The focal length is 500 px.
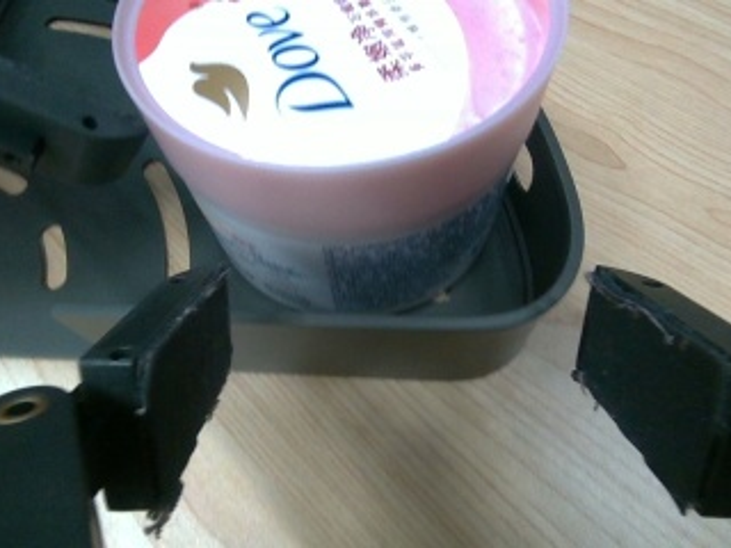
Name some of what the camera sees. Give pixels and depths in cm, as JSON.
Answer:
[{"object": "tub", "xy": [352, 103], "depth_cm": 9.1}]

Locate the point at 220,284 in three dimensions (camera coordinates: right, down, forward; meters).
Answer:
(-0.025, 0.002, 0.085)

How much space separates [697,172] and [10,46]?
27.8 cm

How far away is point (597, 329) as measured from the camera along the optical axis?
92 mm

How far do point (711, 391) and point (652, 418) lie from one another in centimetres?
1.4

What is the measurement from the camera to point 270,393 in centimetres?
14.0

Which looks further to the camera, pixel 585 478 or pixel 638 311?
pixel 585 478

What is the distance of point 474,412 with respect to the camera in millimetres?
136

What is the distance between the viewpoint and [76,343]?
0.480ft

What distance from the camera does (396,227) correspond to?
101mm

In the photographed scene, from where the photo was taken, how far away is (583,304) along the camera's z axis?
149 millimetres

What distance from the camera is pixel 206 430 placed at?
13.6 centimetres

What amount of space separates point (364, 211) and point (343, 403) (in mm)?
65

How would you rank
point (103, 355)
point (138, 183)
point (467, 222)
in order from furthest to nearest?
1. point (138, 183)
2. point (467, 222)
3. point (103, 355)

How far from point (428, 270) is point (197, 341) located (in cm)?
6.5

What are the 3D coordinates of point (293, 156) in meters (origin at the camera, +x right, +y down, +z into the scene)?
(-0.013, -0.020, 0.086)

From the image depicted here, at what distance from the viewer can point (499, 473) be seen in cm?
12.9

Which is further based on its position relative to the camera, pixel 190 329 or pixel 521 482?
pixel 521 482
